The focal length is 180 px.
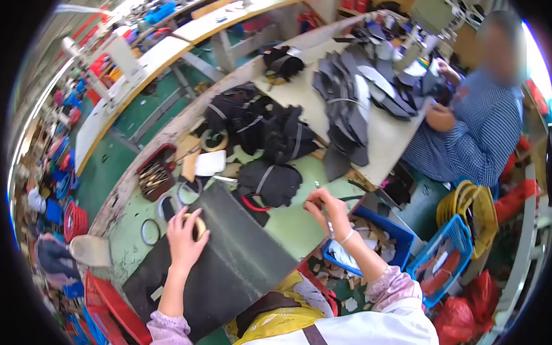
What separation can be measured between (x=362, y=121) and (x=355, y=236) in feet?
0.934

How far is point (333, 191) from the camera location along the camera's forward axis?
0.458m

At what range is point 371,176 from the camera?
0.432m

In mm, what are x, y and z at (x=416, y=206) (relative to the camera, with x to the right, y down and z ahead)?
(1077, 274, 1072)

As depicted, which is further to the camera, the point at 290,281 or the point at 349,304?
the point at 349,304

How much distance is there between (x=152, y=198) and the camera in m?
0.465

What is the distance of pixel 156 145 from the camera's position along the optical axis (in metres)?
0.475

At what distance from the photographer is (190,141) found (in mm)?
520

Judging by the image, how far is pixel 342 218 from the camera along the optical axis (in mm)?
356

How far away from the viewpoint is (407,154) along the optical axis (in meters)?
0.667

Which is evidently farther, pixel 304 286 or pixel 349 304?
pixel 349 304

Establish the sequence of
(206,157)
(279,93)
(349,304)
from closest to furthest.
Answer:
1. (206,157)
2. (279,93)
3. (349,304)

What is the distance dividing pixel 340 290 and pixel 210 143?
115.7cm

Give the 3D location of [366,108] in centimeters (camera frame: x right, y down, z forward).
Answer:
(24.9, -17.6, 43.4)

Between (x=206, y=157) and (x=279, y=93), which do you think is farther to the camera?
(x=279, y=93)

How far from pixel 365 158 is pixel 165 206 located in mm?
598

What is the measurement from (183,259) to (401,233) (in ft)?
2.901

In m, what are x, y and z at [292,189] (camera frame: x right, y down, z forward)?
(0.039, 0.042, 0.439)

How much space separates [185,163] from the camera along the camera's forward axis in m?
0.496

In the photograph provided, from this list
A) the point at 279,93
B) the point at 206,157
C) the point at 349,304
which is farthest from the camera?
the point at 349,304

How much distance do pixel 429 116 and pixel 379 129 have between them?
0.279 m

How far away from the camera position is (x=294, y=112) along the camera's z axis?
400mm

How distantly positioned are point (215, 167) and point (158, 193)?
21.2 cm
